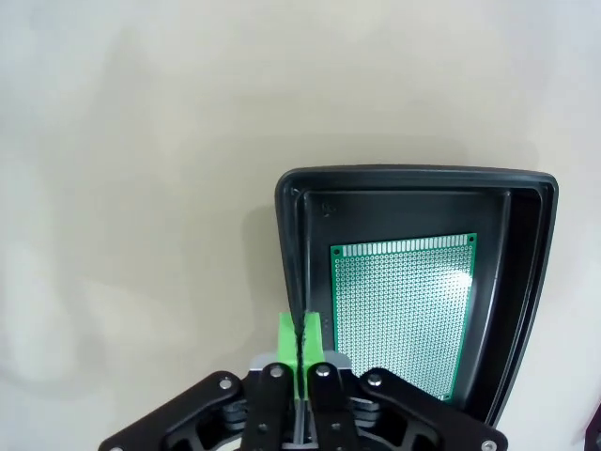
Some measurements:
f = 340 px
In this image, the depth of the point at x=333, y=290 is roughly 6.7 inches.
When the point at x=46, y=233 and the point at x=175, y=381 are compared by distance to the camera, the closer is the point at x=46, y=233.
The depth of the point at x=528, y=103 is 5.8 inches.
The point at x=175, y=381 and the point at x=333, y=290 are 4.5 inches apart.
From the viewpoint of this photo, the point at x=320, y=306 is 6.8 inches away.
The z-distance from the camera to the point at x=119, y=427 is 7.7 inches.
